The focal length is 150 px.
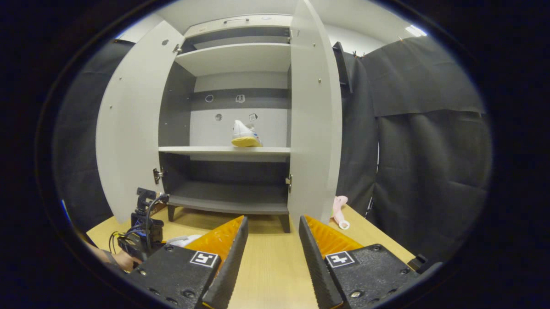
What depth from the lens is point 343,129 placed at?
0.927m

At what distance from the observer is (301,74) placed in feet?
0.968

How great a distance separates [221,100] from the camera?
0.652 m

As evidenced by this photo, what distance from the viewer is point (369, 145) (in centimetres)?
94.0

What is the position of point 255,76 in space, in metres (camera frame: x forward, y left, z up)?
(0.644, 0.098, 0.453)

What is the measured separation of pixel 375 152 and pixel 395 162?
0.207m

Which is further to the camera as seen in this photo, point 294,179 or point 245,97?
point 245,97

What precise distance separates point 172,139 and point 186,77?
355 mm

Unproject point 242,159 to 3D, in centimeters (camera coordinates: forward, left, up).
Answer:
(66.0, 14.8, -2.7)

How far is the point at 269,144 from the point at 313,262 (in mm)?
627

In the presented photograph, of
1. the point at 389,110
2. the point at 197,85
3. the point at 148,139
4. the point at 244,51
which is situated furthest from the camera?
the point at 389,110

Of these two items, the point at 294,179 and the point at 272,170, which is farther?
the point at 272,170

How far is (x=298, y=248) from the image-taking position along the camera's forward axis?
0.355 meters

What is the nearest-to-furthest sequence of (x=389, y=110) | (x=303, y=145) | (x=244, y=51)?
(x=303, y=145) < (x=244, y=51) < (x=389, y=110)

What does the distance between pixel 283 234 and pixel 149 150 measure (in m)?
0.554

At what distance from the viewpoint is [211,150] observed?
0.404m

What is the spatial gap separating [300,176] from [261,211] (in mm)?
188

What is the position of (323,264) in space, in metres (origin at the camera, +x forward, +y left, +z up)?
(0.058, -0.029, -0.072)

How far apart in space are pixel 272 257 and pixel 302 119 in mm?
417

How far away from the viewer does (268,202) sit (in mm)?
454

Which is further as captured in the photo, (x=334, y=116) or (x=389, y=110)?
(x=389, y=110)

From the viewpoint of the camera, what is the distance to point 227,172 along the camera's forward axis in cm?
66.3

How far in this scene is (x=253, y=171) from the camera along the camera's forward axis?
66.7 cm
